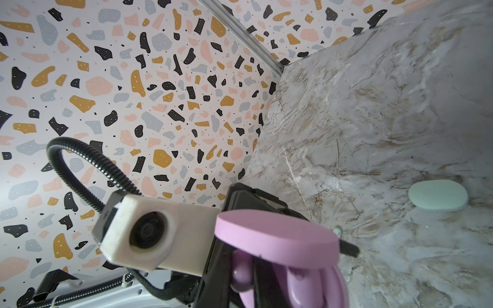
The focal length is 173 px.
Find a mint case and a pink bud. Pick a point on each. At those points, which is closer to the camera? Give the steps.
Mint case: at (438, 195), depth ≈ 24.9 cm
Pink bud: at (241, 271), depth ≈ 7.9 cm
Compare the depths: 7.9 < 24.9
Closer: pink bud
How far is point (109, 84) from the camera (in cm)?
51.7
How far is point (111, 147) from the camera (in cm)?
53.2
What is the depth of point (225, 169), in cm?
73.3
